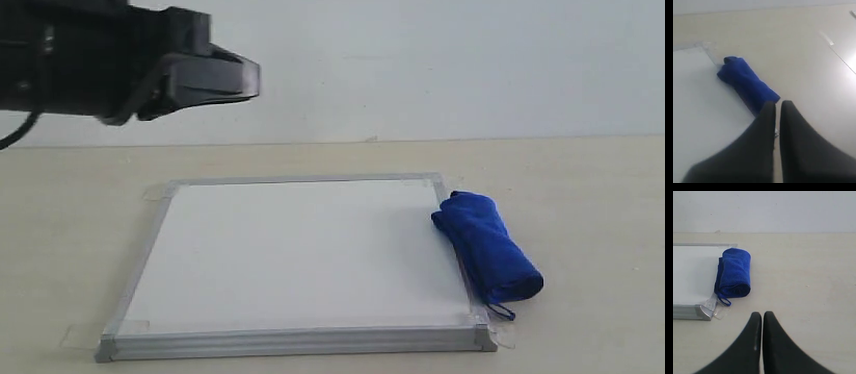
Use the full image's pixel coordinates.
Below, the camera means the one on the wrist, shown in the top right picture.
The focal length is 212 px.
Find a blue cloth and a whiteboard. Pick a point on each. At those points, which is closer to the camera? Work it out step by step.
Blue cloth: pixel (747, 83), depth ≈ 49.2 cm
Whiteboard: pixel (676, 105), depth ≈ 42.2 cm
Compare the depths: 42.2 < 49.2
Answer: whiteboard
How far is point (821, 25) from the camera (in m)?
0.97
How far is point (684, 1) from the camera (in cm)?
55.1
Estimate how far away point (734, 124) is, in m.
0.45
